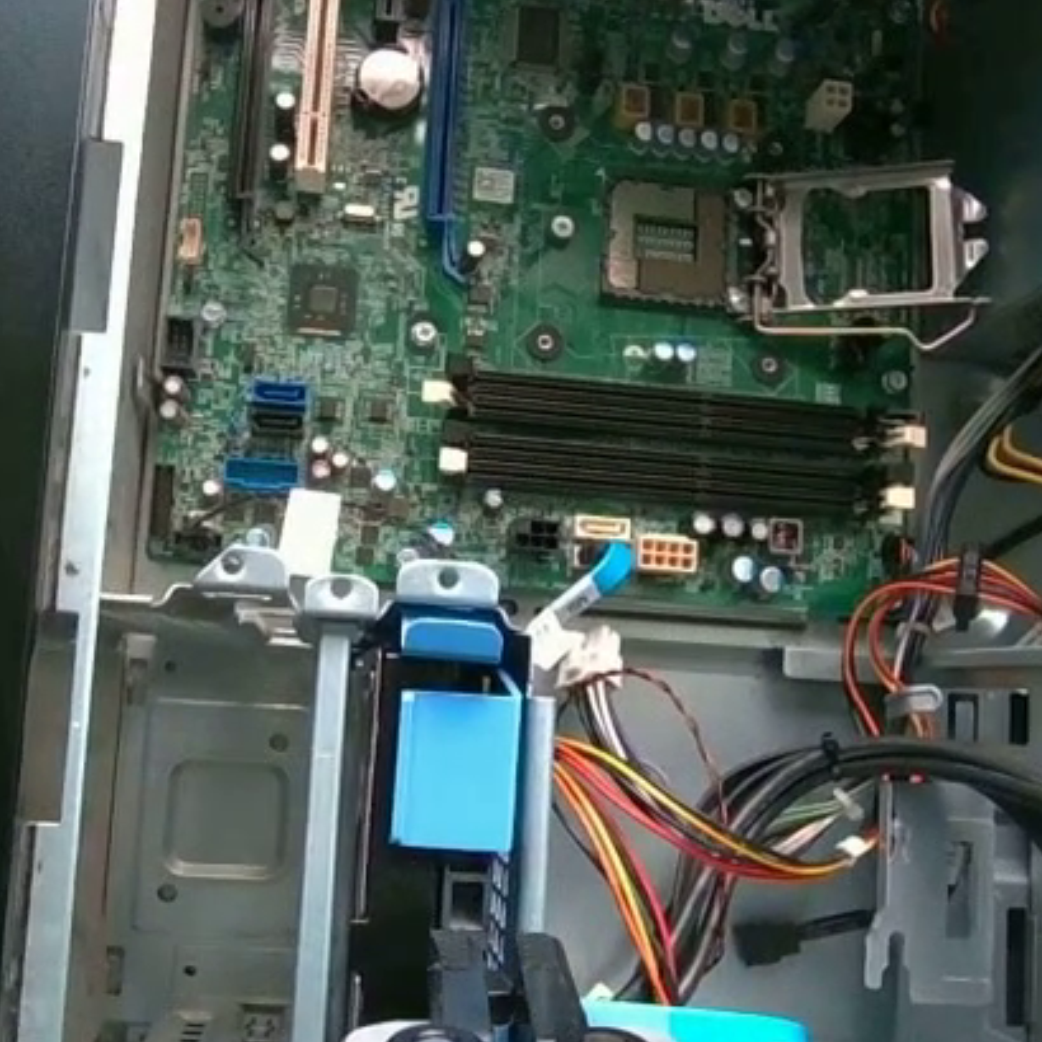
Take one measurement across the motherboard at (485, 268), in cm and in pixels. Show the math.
Actual size ≈ 22.8 cm
Edges: (174, 246), (884, 298)
Size in the image = √((884 − 174)² + (298 − 246)²) = 712 px
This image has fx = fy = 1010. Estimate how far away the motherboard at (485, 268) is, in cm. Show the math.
Distance from the camera = focal length × actual size ÷ size in the image = 1010 × 22.8 ÷ 712 = 32.3 cm
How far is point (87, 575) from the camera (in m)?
0.157
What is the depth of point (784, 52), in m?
0.341
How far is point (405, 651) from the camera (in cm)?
16.8
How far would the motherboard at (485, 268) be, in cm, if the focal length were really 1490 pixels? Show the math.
Distance from the camera = focal length × actual size ÷ size in the image = 1490 × 22.8 ÷ 712 = 47.7 cm
